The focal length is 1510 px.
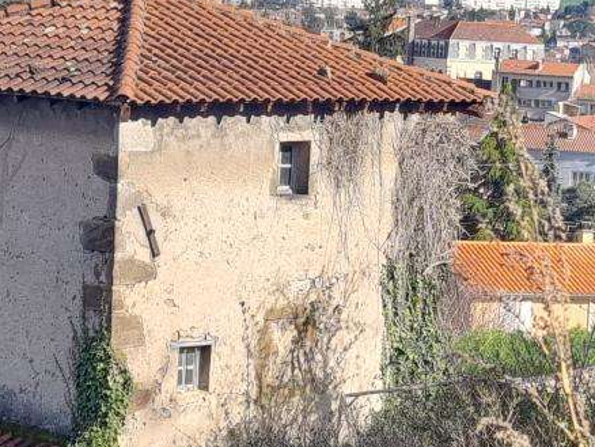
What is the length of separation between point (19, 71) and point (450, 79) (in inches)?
200

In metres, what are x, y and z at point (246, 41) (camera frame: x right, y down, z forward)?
(-0.54, -1.93, 16.39)

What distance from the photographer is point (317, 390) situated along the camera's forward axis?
54.0 feet

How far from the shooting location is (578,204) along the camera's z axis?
4381cm

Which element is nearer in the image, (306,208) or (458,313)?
(306,208)

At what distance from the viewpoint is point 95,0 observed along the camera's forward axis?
662 inches

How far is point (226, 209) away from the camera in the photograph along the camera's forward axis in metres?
15.4

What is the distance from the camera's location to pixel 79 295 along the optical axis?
48.6 ft

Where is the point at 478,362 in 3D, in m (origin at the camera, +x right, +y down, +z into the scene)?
(2.38, 1.82, 19.73)

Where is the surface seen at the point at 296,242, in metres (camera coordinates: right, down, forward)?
(-0.01, 0.20, 16.07)

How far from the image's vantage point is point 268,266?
15842 mm

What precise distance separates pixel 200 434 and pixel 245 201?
2412 millimetres

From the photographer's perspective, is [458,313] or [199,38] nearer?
[199,38]

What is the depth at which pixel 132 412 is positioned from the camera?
582 inches

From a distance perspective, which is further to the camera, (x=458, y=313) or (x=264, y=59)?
(x=458, y=313)

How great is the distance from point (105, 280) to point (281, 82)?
2.78 metres

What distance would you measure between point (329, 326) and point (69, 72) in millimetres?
3964

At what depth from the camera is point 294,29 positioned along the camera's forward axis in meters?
17.4

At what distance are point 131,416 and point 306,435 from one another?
5.99 ft

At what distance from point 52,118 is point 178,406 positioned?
3.10m

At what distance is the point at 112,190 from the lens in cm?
1447
